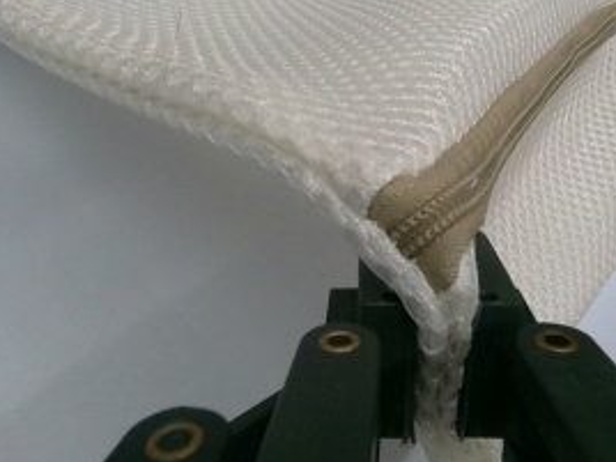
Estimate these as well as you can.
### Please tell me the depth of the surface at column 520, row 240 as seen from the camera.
The distance from the camera to the surface at column 520, row 240 is 141 millimeters.

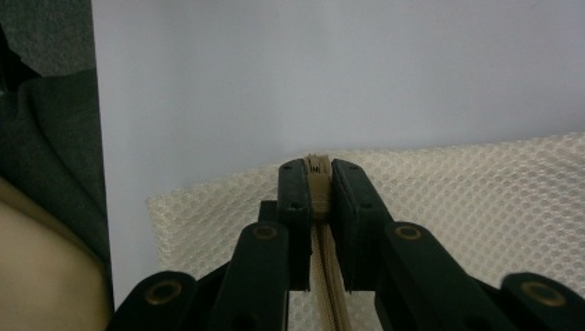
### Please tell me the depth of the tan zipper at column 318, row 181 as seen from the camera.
The distance from the camera to the tan zipper at column 318, row 181 is 96 millimeters.

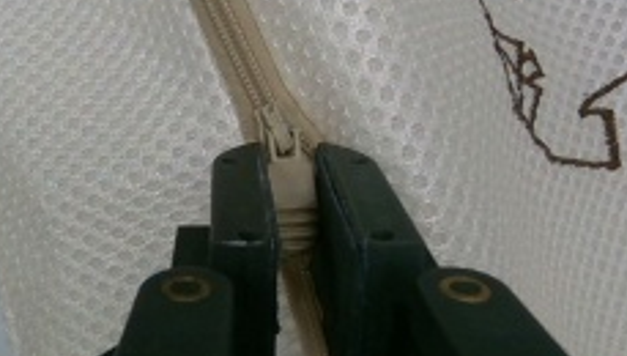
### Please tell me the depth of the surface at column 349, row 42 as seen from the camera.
The distance from the camera to the surface at column 349, row 42 is 96 millimeters.

